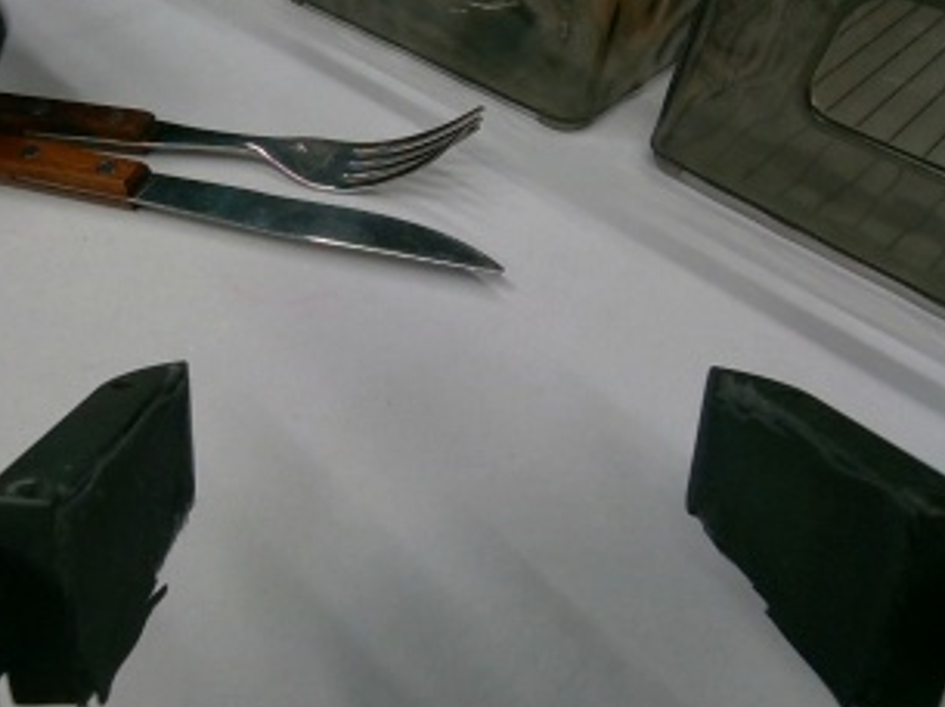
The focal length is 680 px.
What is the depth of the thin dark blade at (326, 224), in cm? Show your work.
Actual size ≈ 10.2 cm
Edges: (139, 190), (486, 254)
Size in pixels = √((486 - 139)² + (254 - 190)²) = 353 px
Depth = focal length · actual size / size in pixels = 680 · 10.2 / 353 = 19.6 cm
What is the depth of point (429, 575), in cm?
12.7
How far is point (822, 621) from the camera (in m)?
0.07
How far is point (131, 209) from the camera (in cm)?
19.7
